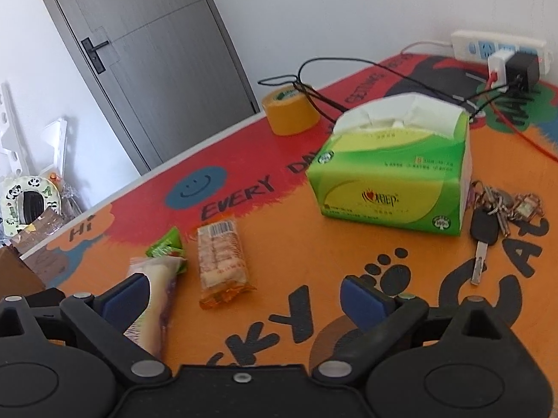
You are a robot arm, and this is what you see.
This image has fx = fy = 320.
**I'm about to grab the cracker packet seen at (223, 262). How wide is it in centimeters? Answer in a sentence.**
The cracker packet seen at (223, 262) is roughly 4.0 centimeters across.

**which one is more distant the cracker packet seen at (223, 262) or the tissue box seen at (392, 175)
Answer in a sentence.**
Measured from the camera, the farther of the cracker packet seen at (223, 262) and the tissue box seen at (392, 175) is the cracker packet.

